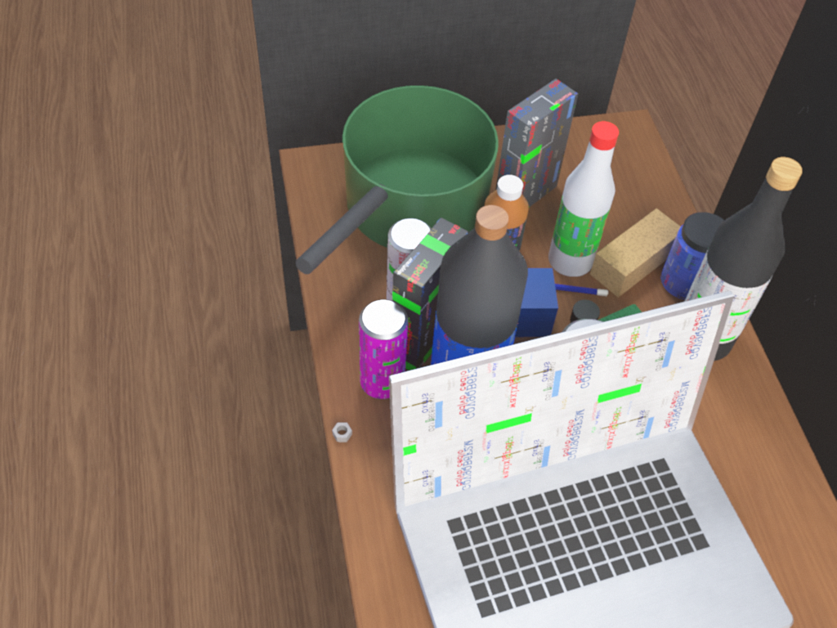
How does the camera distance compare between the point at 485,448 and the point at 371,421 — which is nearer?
the point at 485,448

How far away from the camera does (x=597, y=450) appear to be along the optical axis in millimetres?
1093

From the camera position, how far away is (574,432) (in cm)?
105.2

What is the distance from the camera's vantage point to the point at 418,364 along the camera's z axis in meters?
1.156

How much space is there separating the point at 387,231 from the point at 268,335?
0.800 meters

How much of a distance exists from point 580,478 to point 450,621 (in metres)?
0.220

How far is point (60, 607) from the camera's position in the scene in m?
1.649

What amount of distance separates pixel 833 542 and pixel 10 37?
2.291 m

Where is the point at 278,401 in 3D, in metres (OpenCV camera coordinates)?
(-0.275, 0.173, 1.901)

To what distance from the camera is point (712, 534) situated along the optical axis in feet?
3.455

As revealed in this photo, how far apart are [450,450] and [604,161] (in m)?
0.384

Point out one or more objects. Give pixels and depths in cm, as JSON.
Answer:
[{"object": "laptop", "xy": [575, 483], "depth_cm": 108.0}, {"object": "box", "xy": [538, 139], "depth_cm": 122.1}]

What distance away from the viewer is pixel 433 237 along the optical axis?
42.10 inches

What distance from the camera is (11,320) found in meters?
1.987

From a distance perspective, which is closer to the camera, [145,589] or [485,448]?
[485,448]

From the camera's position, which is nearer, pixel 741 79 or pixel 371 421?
pixel 371 421

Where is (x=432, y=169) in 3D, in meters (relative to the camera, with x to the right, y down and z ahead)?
(0.020, -0.203, 1.364)

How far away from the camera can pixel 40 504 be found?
1756 millimetres
